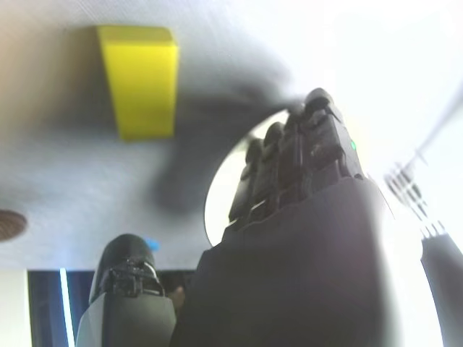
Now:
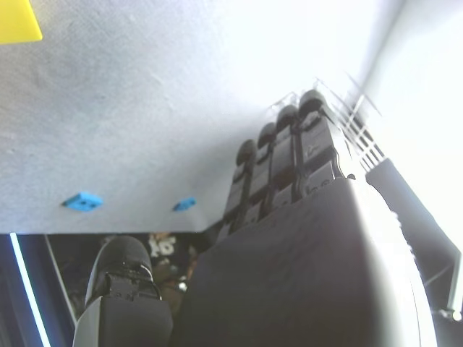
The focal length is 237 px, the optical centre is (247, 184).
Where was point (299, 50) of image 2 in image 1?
[371, 126]
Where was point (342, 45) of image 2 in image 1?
[411, 120]
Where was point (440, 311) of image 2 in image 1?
out of view
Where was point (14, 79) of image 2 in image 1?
[131, 158]
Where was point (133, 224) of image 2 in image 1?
[175, 263]
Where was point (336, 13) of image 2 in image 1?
[413, 96]
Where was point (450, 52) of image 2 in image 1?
out of view
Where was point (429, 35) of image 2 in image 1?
out of view
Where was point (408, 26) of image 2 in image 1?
out of view
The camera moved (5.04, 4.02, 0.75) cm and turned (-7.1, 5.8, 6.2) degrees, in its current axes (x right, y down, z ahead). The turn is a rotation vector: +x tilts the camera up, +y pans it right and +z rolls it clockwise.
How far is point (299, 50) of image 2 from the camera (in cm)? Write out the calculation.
Same point in image 1: (371, 126)
Lens distortion: small
Corrected for the turn = (371, 126) rotated by (7.1, -5.8, -6.2) degrees = (338, 85)
Parallax in x = 338 - 299 = 39 px
Pixels from centre = 338 - 247 = 91 px
Depth = (focal length · move right - pixels from centre · move ahead) / parallax = (237 · 5.04 - 91 · 0.75) / 39 = (1194.48 - 68.25) / 39 = 1126.23 / 39 = 28.9 cm
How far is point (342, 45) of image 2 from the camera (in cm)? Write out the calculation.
Same point in image 1: (411, 120)
Lens distortion: small
Corrected for the turn = (411, 120) rotated by (7.1, -5.8, -6.2) degrees = (375, 76)
Parallax in x = 375 - 342 = 33 px
Pixels from centre = 375 - 247 = 128 px
Depth = (focal length · move right - pixels from centre · move ahead) / parallax = (237 · 5.04 - 128 · 0.75) / 33 = (1194.48 - 96) / 33 = 1098.48 / 33 = 33.3 cm
